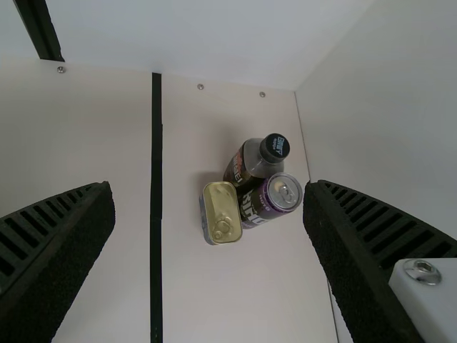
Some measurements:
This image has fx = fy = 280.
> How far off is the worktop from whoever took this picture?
465 mm
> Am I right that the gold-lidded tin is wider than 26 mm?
Yes
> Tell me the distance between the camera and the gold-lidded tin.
450 mm
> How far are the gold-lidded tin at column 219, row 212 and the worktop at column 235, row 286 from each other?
129 mm
